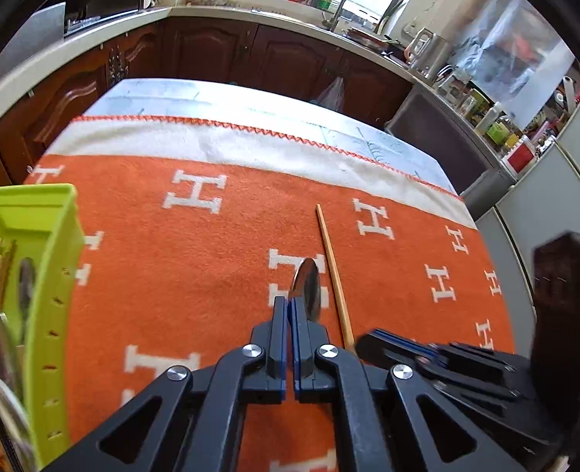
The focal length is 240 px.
* **distance from camera to the point at 276,193:** 8.3 in
* **closest to lens, the point at 313,242 or the point at 320,369:** the point at 320,369
* **the point at 458,340 depth (from camera):** 7.6 in
